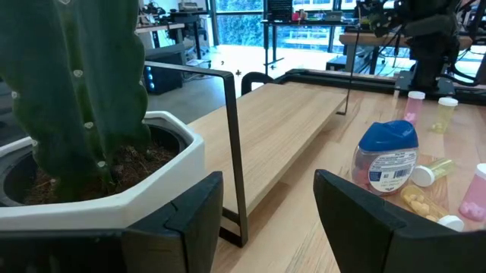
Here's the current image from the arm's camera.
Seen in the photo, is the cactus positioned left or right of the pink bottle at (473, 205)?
left
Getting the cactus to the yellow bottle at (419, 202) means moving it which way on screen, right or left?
right
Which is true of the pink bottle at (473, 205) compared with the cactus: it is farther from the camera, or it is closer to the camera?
farther
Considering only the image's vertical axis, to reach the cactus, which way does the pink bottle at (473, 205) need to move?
up
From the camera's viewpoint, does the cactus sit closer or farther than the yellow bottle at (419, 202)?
closer
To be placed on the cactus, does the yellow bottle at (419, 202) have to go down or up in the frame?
up
